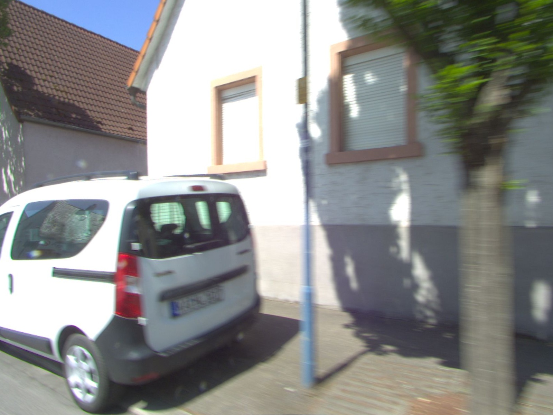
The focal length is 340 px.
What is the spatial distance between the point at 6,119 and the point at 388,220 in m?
12.5

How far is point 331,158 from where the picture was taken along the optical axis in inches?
185

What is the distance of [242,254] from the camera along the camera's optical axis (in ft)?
10.9

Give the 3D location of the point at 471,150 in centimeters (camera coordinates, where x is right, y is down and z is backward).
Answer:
(118, -33, -200)

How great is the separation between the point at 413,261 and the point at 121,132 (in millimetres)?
12102

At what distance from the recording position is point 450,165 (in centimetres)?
396

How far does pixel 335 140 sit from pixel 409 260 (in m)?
1.84

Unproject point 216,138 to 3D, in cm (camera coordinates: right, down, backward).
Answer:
(-105, -117, -605)

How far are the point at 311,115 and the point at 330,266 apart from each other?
256 cm

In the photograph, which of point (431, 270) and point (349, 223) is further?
point (349, 223)

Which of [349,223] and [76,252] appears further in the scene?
[349,223]

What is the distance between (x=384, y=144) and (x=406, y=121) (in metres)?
0.41

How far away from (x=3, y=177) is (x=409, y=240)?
1276cm

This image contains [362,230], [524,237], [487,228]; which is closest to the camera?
[487,228]

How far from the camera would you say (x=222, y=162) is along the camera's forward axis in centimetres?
615

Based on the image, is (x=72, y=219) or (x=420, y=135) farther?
(x=420, y=135)

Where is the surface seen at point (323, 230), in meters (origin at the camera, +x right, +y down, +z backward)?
(0.66, 0.31, -4.73)

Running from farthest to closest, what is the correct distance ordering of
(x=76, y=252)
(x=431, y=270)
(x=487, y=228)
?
(x=431, y=270) → (x=76, y=252) → (x=487, y=228)

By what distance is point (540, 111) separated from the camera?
1.88m

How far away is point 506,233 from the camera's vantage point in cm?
201

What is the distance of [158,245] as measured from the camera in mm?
2518

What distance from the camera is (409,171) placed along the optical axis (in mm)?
4212

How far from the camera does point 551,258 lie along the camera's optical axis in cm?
338
